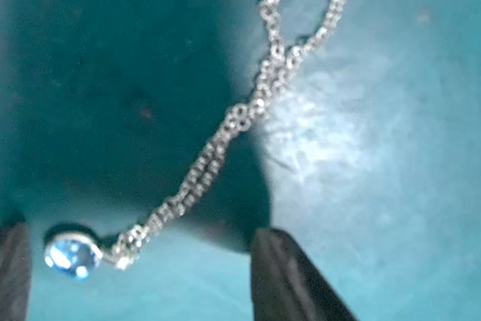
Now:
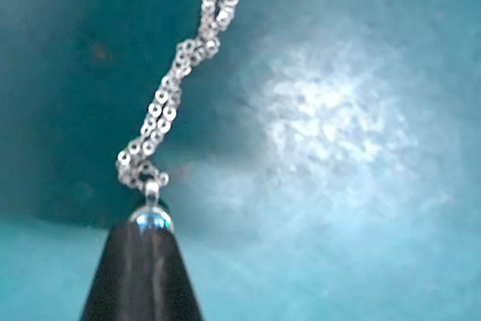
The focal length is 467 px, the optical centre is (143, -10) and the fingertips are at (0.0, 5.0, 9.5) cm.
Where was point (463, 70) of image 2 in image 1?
out of view
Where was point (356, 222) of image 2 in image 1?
[378, 277]
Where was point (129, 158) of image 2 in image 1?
[163, 215]
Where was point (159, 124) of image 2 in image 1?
[199, 184]
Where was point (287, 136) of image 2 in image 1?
[325, 197]
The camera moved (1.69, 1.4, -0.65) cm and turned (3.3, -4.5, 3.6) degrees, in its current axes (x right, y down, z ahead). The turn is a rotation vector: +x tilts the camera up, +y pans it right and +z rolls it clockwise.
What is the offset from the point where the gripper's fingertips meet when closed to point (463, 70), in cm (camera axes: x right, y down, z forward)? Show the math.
Match in image 1: out of view, so can't triangulate
Depth ≈ 8.8 cm
Right of the camera = (x − centre x) × depth / focal length = (463 − 143) × 8.8 / 467 = 6.0 cm
Down from the camera = (y − centre y) × depth / focal length = (70 − (-10)) × 8.8 / 467 = 1.5 cm
Offset = (right, down, depth) − fingertips = (6.0, 1.5, 8.8) − (0.0, 5.0, 9.5) = (6.0, -3.5, -0.7) cm
Between the fingers? no
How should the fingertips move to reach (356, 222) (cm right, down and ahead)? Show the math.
Match in image 1: (378, 277)
Lens distortion: small
Without the rotation = (378, 277) rotated by (-3.3, 4.5, -3.6) degrees = (457, 312)
Parallax in x = 457 − 356 = 101 px
Pixels from centre = 457 − 143 = 314 px
Depth = (focal length × move right − pixels from centre × move ahead) / parallax = (467 × 1.69 − 314 × (-0.65)) / 101 = (789.23 − (-204.1)) / 101 = 993.33 / 101 = 9.8 cm
Right of the camera ≈ 4.5 cm
Down from the camera ≈ 4.6 cm
Offset = (right, down, depth) − fingertips = (4.5, 4.6, 9.8) − (0.0, 5.0, 9.5) = (4.5, -0.4, 0.3) cm
Between the fingers? maybe
